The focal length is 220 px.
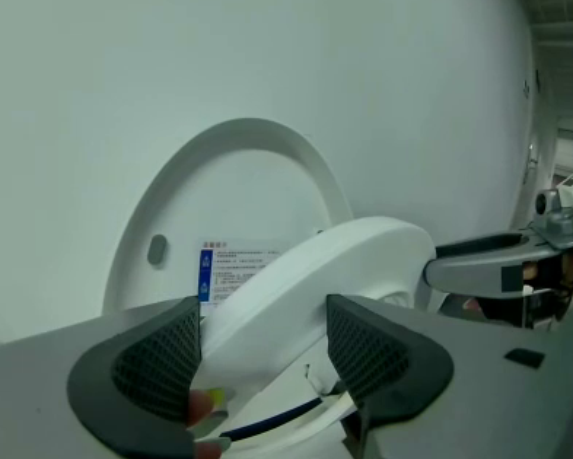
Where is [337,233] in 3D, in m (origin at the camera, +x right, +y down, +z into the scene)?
(0.026, 0.003, 0.111)

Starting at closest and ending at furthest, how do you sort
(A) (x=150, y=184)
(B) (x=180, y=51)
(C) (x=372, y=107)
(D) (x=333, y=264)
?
(D) (x=333, y=264) < (A) (x=150, y=184) < (B) (x=180, y=51) < (C) (x=372, y=107)

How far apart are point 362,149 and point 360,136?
3.0cm

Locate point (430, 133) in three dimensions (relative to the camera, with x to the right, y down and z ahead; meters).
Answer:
(0.434, -0.266, 0.552)

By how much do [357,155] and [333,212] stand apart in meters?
0.170

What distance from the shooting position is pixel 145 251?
9.69 inches

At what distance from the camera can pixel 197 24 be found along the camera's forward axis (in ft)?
0.760

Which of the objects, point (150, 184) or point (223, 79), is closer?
point (150, 184)

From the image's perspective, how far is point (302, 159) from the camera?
34.8 cm

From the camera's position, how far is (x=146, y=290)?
26.3 centimetres

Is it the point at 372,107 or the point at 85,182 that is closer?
the point at 85,182

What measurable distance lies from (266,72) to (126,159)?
10.67 inches

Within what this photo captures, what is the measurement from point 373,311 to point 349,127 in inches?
17.10

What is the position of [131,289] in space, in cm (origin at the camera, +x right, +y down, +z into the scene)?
(-19.6, 8.5, 24.7)

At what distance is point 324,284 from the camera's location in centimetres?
10.5

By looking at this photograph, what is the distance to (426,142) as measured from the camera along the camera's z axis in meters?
0.554

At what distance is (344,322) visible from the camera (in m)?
0.087

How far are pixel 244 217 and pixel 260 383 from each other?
0.242m

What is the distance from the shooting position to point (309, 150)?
0.326m

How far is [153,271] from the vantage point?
264 mm

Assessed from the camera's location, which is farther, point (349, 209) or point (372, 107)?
point (372, 107)

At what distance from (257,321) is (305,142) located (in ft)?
0.922

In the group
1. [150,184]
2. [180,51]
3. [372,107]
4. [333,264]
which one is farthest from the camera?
[372,107]
